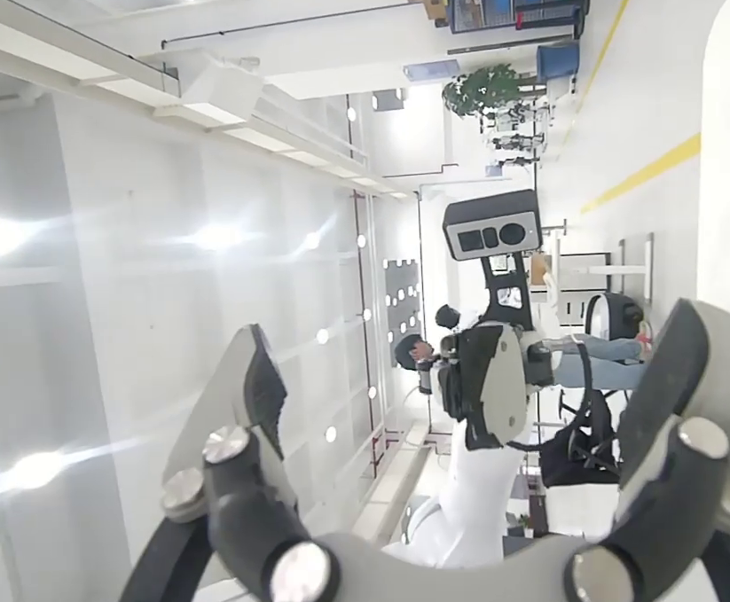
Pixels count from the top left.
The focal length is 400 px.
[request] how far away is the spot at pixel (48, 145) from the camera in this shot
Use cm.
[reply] I'd say 448.8 cm.
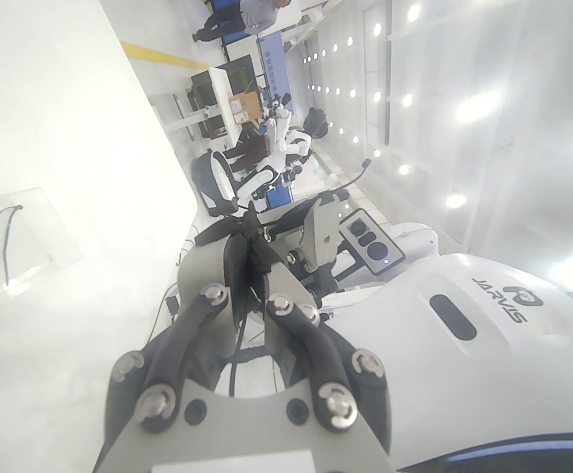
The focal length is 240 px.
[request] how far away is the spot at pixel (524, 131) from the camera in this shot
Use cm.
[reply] I'd say 361.6 cm.
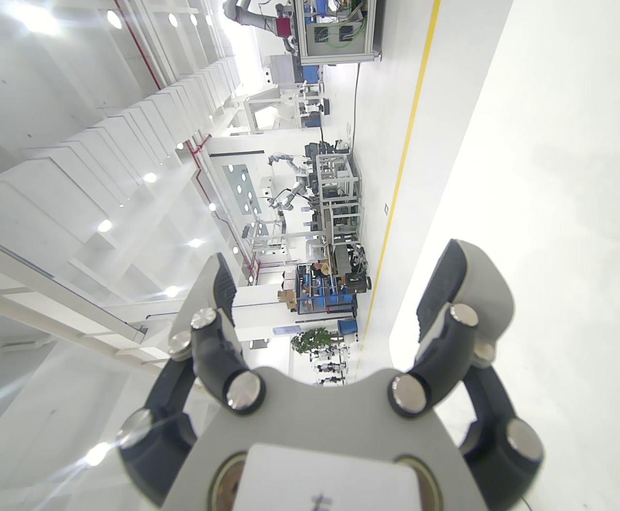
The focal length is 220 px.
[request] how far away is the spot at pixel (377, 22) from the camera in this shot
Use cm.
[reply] I'd say 255.4 cm.
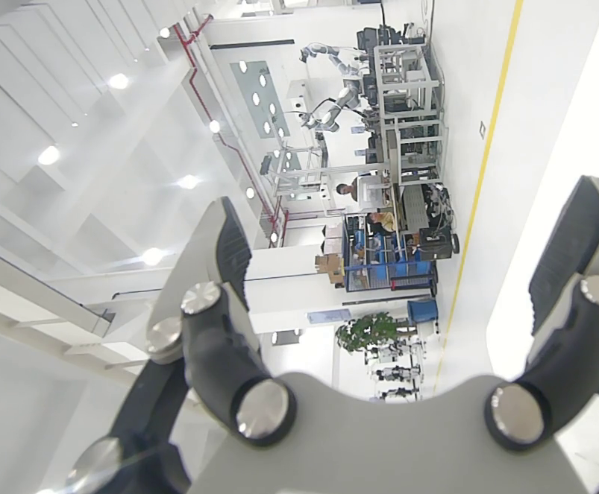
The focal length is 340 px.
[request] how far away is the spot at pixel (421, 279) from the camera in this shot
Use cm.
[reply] I'd say 565.2 cm.
